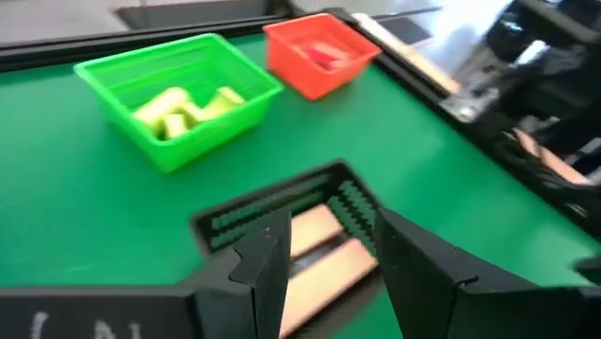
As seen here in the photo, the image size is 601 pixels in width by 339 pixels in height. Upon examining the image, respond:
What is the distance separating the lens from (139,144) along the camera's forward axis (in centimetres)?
27.6

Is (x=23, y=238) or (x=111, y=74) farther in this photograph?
(x=111, y=74)

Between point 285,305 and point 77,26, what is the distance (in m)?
2.08

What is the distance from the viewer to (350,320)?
9.75 inches

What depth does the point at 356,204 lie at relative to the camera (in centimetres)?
28.0

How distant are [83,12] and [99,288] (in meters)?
2.31

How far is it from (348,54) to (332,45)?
0.100 feet

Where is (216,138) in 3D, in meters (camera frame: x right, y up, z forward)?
(-0.082, 0.030, 0.300)

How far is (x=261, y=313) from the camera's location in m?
0.07

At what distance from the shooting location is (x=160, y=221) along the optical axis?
0.827 feet

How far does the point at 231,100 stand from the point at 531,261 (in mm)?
395

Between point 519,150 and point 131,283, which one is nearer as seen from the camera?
point 131,283

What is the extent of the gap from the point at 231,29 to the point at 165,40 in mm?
103

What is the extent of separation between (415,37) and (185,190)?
3.22m

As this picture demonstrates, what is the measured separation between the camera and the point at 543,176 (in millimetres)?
447

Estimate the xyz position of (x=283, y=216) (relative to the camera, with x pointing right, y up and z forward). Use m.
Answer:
(-0.006, -0.015, 0.097)

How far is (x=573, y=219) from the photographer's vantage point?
431mm

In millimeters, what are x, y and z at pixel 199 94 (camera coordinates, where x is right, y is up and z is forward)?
(-117, 87, 357)

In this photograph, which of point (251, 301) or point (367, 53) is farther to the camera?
point (367, 53)

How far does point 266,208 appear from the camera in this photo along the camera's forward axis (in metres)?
0.25

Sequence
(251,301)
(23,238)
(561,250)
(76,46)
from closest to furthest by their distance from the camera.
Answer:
(251,301) < (23,238) < (76,46) < (561,250)

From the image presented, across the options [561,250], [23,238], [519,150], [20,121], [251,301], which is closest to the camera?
[251,301]

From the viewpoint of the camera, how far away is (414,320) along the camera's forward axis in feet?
0.25
